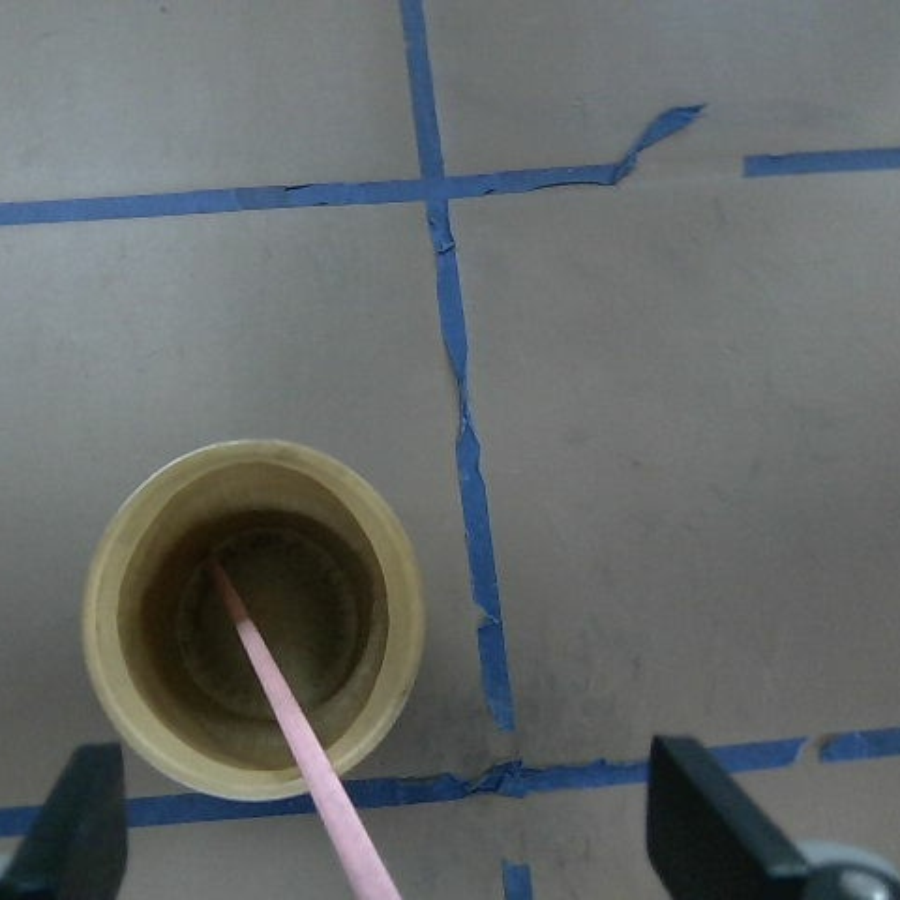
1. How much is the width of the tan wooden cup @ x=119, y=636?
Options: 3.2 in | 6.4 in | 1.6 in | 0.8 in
3.2 in
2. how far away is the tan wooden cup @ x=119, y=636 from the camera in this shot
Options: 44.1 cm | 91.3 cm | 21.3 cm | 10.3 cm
21.3 cm
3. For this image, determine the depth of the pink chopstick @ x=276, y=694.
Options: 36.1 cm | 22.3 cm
22.3 cm
